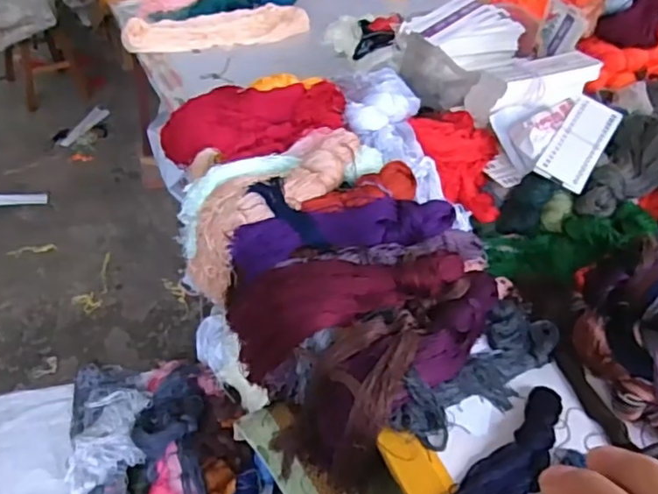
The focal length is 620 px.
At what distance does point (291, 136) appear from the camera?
1.20m

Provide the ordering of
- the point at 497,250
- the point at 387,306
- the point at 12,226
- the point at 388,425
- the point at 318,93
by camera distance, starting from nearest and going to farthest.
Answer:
the point at 388,425
the point at 387,306
the point at 497,250
the point at 318,93
the point at 12,226

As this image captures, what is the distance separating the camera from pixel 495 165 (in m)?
1.20

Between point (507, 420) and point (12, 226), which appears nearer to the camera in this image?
point (507, 420)

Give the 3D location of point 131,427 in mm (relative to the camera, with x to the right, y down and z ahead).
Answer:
(-454, 416, 1396)

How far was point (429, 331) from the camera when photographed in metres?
0.90

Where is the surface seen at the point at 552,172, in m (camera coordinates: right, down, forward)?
(0.397, -0.132, 1.120)

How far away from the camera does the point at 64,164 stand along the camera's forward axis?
226.2cm

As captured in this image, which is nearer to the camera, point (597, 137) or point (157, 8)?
point (597, 137)

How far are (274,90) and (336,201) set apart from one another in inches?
15.00

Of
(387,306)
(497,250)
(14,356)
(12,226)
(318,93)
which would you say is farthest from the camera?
(12,226)

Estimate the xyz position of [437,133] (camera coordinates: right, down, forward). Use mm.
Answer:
(211, -223, 1221)

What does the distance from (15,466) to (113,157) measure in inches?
49.52

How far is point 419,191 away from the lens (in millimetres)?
1140

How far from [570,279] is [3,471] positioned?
1.27m

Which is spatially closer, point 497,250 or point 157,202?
point 497,250

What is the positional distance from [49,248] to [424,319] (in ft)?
4.58

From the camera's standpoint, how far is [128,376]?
1587 millimetres

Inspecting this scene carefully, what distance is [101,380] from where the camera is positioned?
1.55 meters

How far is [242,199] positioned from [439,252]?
0.33m

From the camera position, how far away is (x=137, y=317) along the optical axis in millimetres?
1740

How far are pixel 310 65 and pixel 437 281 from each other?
996 millimetres

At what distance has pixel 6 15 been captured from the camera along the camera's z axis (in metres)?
2.17
